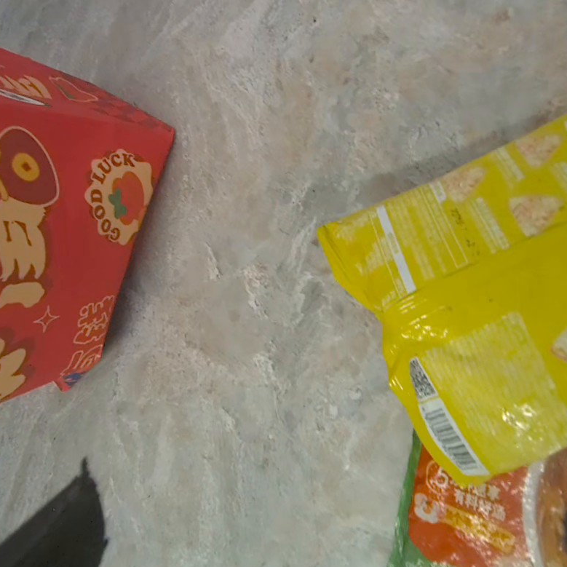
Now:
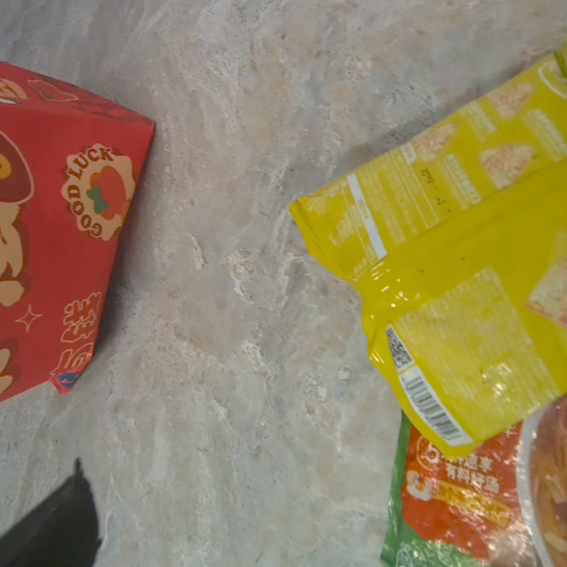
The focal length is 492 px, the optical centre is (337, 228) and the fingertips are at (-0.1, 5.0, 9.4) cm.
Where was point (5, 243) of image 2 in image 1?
[30, 245]
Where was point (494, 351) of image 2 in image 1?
[518, 391]
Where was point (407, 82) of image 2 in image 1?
[434, 118]
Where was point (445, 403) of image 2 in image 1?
[465, 436]
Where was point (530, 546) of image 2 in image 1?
out of view
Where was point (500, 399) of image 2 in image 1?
[521, 438]
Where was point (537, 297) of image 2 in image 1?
[561, 344]
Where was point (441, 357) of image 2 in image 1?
[465, 393]
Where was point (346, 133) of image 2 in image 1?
[370, 161]
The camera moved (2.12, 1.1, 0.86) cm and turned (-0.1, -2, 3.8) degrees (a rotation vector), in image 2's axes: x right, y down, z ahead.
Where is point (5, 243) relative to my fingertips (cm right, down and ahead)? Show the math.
In image 1: (30, 245)
Lens distortion: small
Corrected for the turn = (30, 245) rotated by (0.1, 2, -3.8) degrees = (55, 263)
Disparity in x = 55 - 5 = 50 px
Pixels from centre = 55 - 337 = -282 px
Depth = (focal length * move right - pixels from centre * move ahead) / disparity = (492 * 2.12 - (-282) * 0.86) / 50 = (1043.04 - (-242.52)) / 50 = 1285.56 / 50 = 25.7 cm
Right of the camera = (x - centre x) * depth / focal length = (5 - 337) * 25.7 / 492 = -17.3 cm
Down from the camera = (y - centre y) * depth / focal length = (243 - 228) * 25.7 / 492 = 0.8 cm
Offset = (right, down, depth) - fingertips = (-17.3, 0.8, 25.7) - (-0.1, 5.0, 9.4) = (-17.2, -4.2, 16.3) cm
Between the fingers? no
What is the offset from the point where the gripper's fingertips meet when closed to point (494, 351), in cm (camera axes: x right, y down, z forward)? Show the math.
In image 1: (518, 391)
Lens distortion: small
Corrected for the turn = (518, 391) rotated by (0.1, 2, -3.8) degrees = (548, 379)
Disparity in x = 548 - 494 = 54 px
Pixels from centre = 548 - 337 = 211 px
Depth = (focal length * move right - pixels from centre * move ahead) / disparity = (492 * 2.12 - 211 * 0.86) / 54 = (1043.04 - 181.46) / 54 = 861.58 / 54 = 16.0 cm
Right of the camera ≈ 5.1 cm
Down from the camera ≈ 3.7 cm
Offset = (right, down, depth) - fingertips = (5.1, 3.7, 16.0) - (-0.1, 5.0, 9.4) = (5.2, -1.3, 6.6) cm
Between the fingers? no
